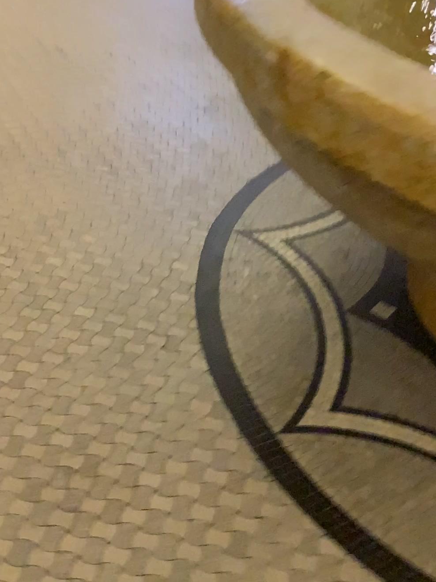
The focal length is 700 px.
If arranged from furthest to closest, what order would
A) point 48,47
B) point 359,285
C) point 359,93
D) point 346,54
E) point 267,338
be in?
point 48,47 → point 359,285 → point 267,338 → point 346,54 → point 359,93

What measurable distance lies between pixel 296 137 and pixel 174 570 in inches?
29.2

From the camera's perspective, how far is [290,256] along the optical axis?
185 centimetres

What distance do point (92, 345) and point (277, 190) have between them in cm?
79

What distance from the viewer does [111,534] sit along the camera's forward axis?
1.24 meters

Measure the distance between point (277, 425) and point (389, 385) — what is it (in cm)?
27

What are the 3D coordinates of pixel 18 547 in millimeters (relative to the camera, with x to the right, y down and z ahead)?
(-340, 438, 1215)

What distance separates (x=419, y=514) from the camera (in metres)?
1.26

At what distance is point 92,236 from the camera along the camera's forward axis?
1897 millimetres

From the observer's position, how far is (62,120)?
7.89 feet

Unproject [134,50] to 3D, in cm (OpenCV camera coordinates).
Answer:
(-34, -99, 289)

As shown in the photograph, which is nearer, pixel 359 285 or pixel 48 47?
pixel 359 285

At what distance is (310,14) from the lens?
99cm

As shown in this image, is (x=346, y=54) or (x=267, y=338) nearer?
(x=346, y=54)

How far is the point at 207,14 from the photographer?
110 cm

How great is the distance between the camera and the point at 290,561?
1.20 m

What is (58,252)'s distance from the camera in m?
1.84

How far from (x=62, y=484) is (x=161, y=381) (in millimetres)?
303

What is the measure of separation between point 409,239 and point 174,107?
175cm

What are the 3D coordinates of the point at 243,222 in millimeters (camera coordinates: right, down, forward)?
(73, -190, 1956)

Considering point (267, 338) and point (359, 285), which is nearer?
point (267, 338)

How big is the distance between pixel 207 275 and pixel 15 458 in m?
0.66

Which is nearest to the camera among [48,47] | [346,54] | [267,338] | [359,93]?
[359,93]
